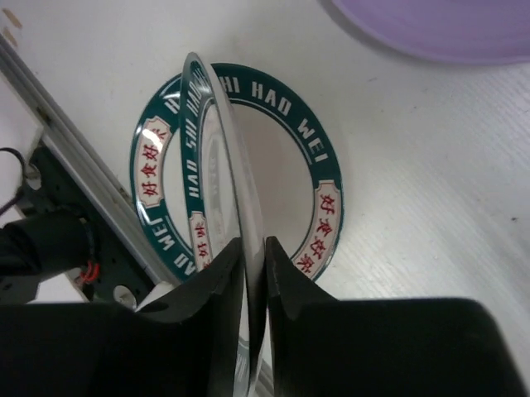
Q: What is the distance that the fingertips are from the plain lavender round plate @ column 447, row 28? (Unit: m) Answer in a sentence.
A: The plain lavender round plate @ column 447, row 28 sits 0.142 m from the gripper's fingertips.
Q: Tell me whether the jaws would still fall short of the matching teal-rimmed plate @ column 319, row 177 once pushed 0.1 m along their axis. Yes or no?
A: No
Q: how far is the matching teal-rimmed plate @ column 319, row 177 off the gripper centerline, left or right? (Unit: m) Answer in a sentence.
A: The left-right offset of the matching teal-rimmed plate @ column 319, row 177 with respect to the end effector is 0.038 m to the right.
